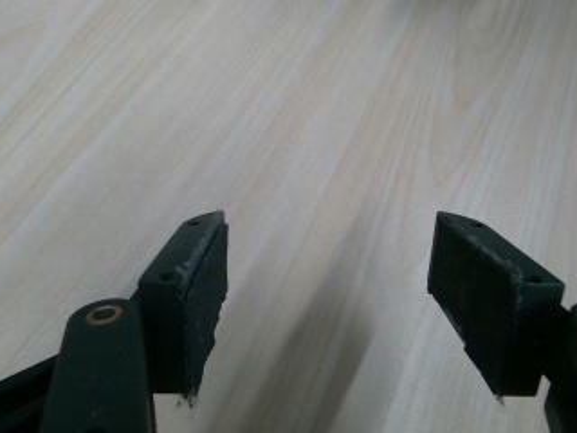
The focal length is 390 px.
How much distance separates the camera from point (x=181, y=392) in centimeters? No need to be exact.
7 centimetres.
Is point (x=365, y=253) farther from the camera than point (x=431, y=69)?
No.
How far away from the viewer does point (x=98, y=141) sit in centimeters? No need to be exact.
14 centimetres.
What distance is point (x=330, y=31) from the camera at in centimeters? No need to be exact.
18 centimetres.
